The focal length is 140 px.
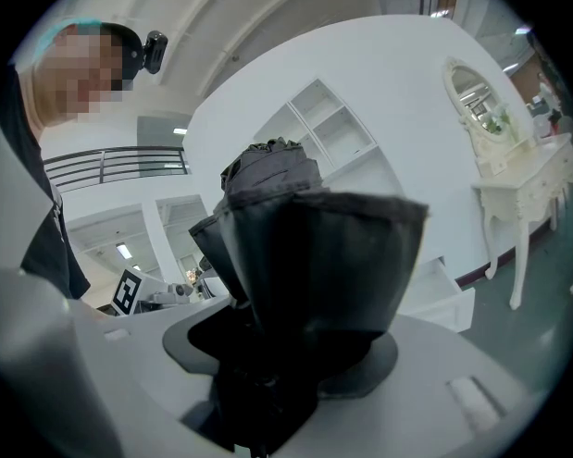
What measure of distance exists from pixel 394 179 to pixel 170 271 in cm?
253.4

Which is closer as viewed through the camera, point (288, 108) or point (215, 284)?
point (288, 108)

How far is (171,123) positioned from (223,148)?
11.134 ft

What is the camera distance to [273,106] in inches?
42.51

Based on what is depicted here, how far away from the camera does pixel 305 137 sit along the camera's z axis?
0.863m

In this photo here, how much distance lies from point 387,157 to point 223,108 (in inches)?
77.58

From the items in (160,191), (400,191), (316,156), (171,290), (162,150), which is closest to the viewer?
(171,290)

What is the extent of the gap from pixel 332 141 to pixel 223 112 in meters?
1.517

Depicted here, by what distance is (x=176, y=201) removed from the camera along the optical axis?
2.000m

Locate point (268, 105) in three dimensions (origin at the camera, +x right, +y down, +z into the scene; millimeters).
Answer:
(-161, -1214, 1096)

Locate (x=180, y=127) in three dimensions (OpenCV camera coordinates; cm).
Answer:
(-320.7, -312.4, 303.2)

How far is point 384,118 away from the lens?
1.874 feet

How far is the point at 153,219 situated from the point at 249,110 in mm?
1938

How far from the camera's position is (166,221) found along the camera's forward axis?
8.166 feet

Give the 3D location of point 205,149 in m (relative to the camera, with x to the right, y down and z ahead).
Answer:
(-1.222, -1.225, 1.785)

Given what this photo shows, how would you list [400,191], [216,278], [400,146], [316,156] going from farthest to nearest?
[216,278], [316,156], [400,191], [400,146]

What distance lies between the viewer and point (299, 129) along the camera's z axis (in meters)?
1.062

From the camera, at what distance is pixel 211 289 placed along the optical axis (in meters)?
1.339

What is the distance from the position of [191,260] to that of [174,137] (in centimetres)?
477.2

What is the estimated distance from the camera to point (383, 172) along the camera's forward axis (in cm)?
83.7

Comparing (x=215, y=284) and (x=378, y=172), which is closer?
(x=378, y=172)

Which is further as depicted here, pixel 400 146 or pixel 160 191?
pixel 160 191

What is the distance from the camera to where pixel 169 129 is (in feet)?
9.364
